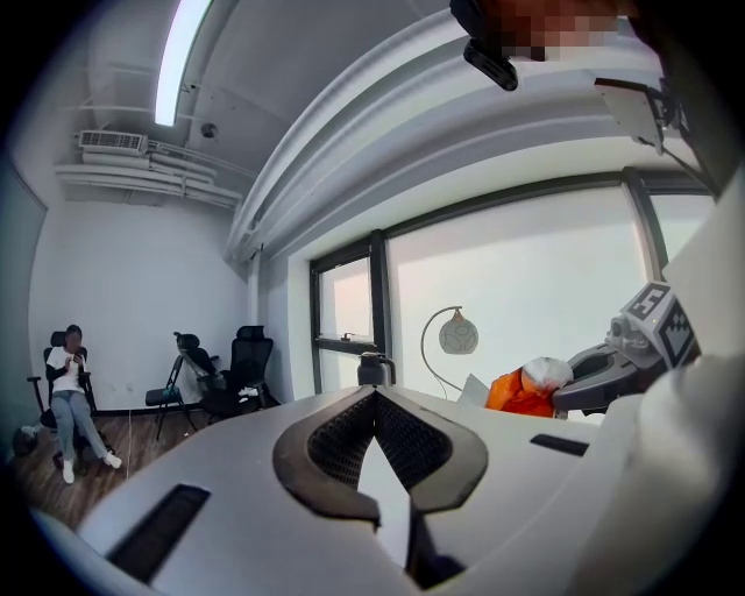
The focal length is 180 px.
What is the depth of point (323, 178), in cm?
91.8
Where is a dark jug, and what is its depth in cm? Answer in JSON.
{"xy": [370, 371], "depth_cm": 73.1}
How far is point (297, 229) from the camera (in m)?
1.57
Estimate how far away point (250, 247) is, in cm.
170.1
